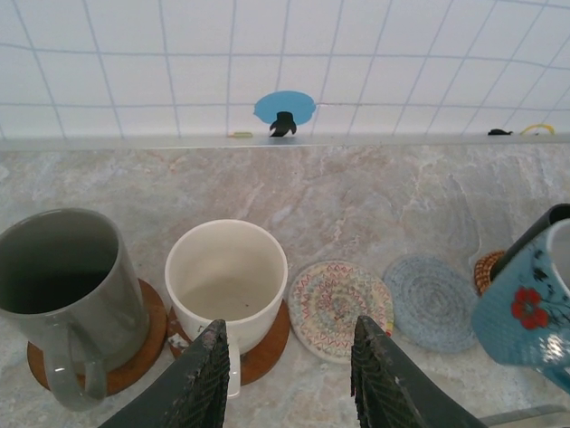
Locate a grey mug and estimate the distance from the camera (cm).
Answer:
(65, 285), 28.2 cm

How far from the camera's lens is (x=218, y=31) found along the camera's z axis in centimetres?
42.0

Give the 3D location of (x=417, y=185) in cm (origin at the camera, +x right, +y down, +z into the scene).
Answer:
(18.1, -3.8, 48.4)

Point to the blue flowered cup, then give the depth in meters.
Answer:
[527, 308], 0.216 meters

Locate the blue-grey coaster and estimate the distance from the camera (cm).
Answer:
(432, 301), 36.3 cm

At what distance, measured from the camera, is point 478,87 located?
1.779ft

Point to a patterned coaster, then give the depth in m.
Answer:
[339, 299], 0.353 m

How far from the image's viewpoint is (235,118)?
20.40 inches

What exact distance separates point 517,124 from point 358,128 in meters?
0.294

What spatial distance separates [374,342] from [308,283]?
0.287 meters

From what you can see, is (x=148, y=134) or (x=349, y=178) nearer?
(x=349, y=178)

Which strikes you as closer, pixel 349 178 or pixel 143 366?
pixel 143 366

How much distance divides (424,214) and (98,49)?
444 mm

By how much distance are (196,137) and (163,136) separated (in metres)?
0.048

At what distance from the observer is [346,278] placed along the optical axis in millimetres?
368

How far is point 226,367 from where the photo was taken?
0.306 feet

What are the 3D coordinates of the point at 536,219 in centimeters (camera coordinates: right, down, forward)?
(33.7, 0.7, 46.8)

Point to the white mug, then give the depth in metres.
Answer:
[228, 280], 0.309 metres

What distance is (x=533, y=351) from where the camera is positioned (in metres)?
0.218

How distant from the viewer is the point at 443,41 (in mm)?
476

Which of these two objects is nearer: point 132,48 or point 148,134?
point 132,48

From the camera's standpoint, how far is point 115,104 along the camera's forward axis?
0.469 metres
